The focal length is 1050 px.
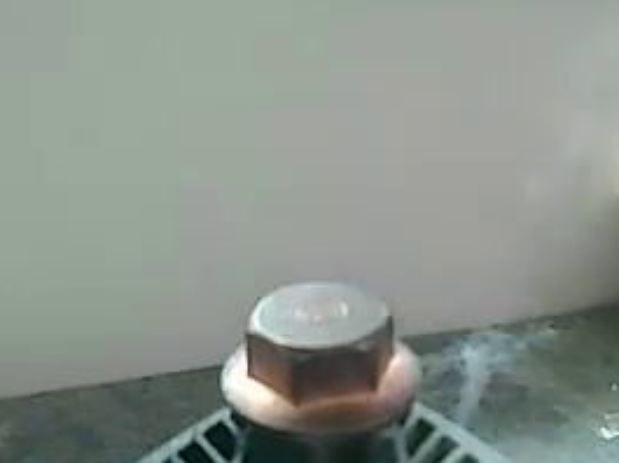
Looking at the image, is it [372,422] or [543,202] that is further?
[543,202]

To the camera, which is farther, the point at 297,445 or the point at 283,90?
the point at 283,90

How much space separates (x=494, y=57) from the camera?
540mm

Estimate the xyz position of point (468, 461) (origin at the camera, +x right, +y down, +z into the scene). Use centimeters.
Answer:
(1.7, 2.4, 11.1)

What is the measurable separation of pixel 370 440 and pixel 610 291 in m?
0.565

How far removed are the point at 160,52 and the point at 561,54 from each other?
222mm

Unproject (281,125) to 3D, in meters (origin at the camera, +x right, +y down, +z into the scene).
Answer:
(-0.013, -0.051, 0.502)

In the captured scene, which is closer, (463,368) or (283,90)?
(283,90)

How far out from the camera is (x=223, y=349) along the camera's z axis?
53.8cm

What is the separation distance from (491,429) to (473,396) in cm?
3.0

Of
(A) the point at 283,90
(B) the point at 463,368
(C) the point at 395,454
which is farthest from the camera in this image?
(B) the point at 463,368

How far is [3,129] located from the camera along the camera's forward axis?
0.445 metres

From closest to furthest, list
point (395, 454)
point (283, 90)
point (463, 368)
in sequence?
1. point (395, 454)
2. point (283, 90)
3. point (463, 368)

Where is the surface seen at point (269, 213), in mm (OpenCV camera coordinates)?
(-20, -9, 518)

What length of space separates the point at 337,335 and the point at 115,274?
387 millimetres

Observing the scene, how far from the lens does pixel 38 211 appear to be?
46.5 centimetres

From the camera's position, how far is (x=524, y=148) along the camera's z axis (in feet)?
1.883

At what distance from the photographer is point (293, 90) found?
0.496 metres

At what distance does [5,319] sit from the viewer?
0.478 m

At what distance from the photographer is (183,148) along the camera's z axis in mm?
485

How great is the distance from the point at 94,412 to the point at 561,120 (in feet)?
0.961

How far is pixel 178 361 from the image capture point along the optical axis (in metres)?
0.529

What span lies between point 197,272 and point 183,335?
3.5cm
